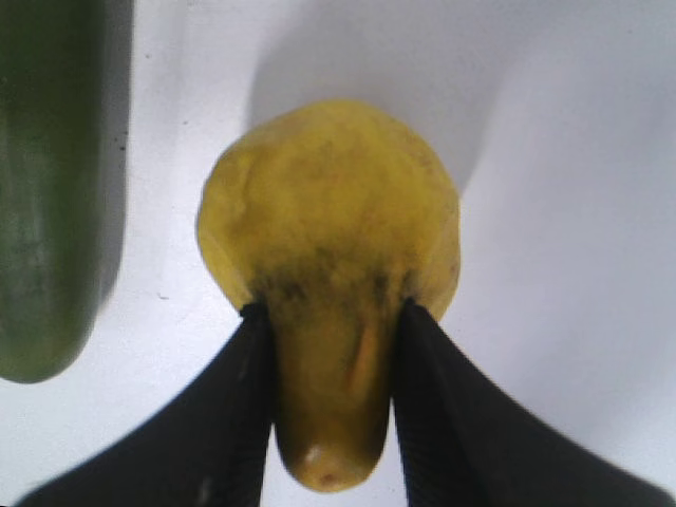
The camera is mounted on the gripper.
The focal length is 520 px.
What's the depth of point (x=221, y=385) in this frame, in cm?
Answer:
8.4
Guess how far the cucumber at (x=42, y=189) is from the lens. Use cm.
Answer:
13.4
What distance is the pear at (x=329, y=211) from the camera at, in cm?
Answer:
11.0
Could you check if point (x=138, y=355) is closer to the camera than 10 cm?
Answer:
No
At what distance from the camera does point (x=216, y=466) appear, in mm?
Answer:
63
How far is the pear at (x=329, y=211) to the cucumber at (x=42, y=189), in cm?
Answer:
7.8
